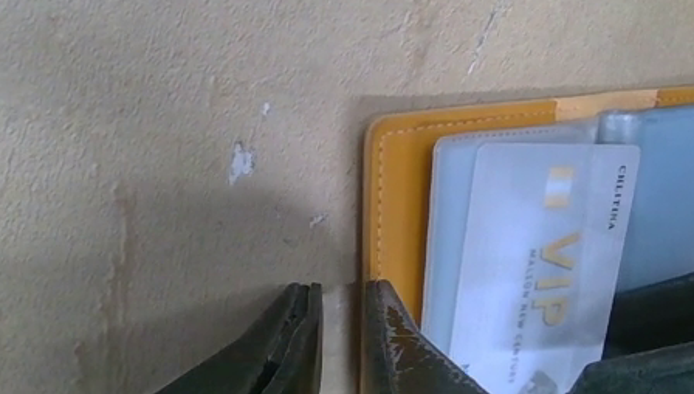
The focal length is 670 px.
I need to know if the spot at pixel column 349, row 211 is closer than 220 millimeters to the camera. yes
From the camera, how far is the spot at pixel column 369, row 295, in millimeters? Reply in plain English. The distance between the lens and the spot at pixel column 369, row 295 is 130 millimeters.
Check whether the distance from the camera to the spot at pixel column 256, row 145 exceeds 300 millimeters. no
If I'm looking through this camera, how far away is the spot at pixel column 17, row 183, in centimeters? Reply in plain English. The spot at pixel column 17, row 183 has a depth from the camera of 11.9 centimeters.
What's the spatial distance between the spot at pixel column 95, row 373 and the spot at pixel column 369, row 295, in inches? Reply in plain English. Measured point to point, the spot at pixel column 95, row 373 and the spot at pixel column 369, row 295 are 2.2 inches apart.
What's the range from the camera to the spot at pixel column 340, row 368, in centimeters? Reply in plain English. The range from the camera to the spot at pixel column 340, row 368 is 16.2 centimeters.
